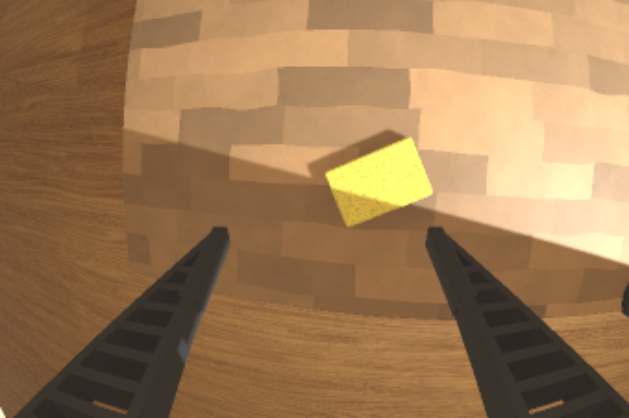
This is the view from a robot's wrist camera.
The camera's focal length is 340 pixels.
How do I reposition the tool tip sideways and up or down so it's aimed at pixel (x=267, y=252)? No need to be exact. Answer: 8 cm left, then 20 cm down
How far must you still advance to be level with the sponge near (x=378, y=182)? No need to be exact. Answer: around 24 cm
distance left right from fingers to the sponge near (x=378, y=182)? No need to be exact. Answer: 6 cm right
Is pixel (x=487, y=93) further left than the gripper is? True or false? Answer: false
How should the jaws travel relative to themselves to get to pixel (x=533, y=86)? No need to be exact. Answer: 26 cm right, then 3 cm up, then 27 cm forward
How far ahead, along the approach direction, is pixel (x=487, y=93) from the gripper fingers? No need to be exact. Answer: around 28 cm
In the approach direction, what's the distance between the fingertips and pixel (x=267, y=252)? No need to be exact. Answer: around 26 cm
